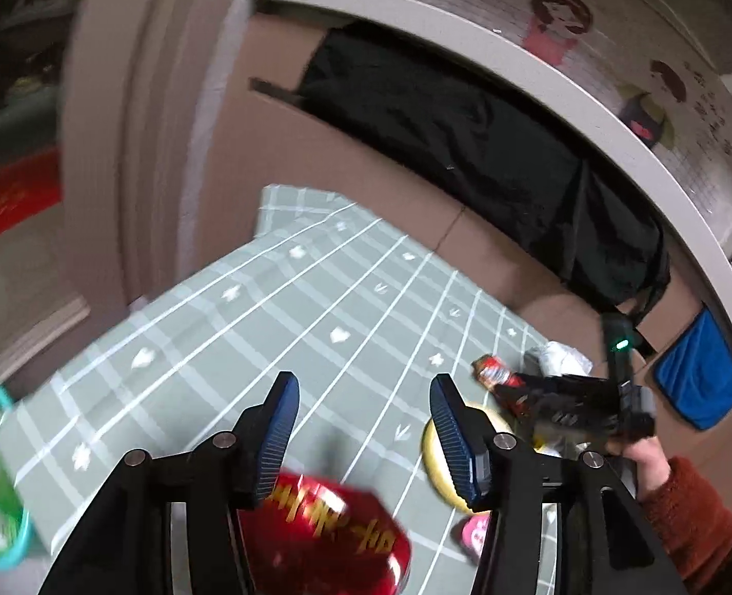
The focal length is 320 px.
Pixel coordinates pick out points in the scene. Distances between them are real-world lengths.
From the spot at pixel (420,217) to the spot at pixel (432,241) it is 4cm.
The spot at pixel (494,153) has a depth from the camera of 36cm.
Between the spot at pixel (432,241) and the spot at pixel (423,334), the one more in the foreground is the spot at pixel (423,334).
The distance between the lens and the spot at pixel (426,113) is 37cm.
